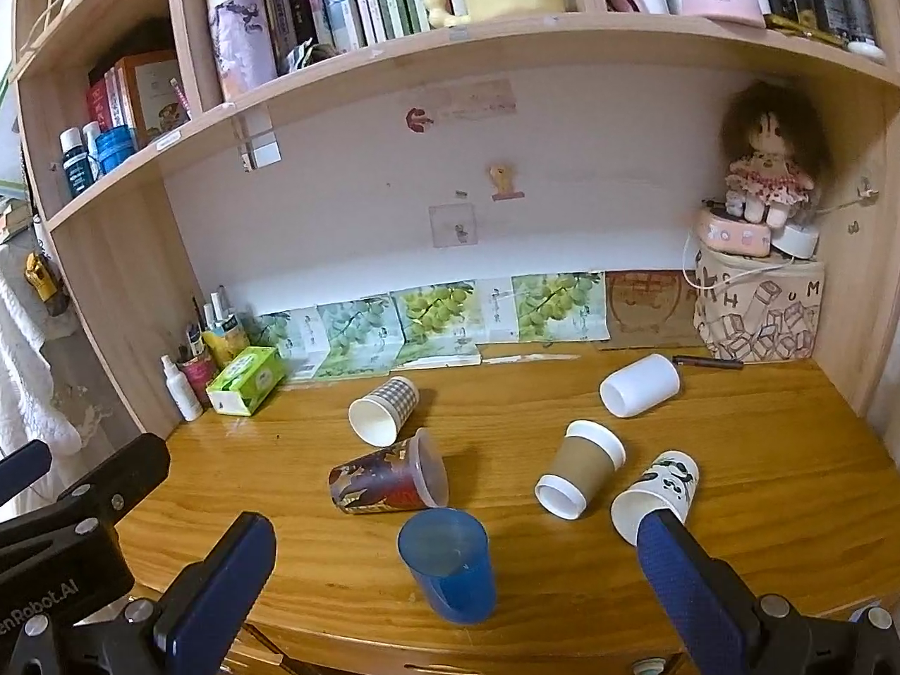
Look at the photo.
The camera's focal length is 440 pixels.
Filling the blank in 'the blue plastic cup near (450, 564) is to the ___ of the doll', which word makes it true, left or right? Answer: left
In a left-right mirrored copy of the photo, which side of the doll is the blue plastic cup near (450, 564) on, right or left? Answer: right
If y increases upward from the bottom of the image, is the y of the doll minus the y of the white printed cup near (658, 495) negative or positive? Answer: positive
Is pulling the checkered paper cup near (383, 410) to the left in the photo a way to move it away from the white printed cup near (658, 495)? Answer: yes
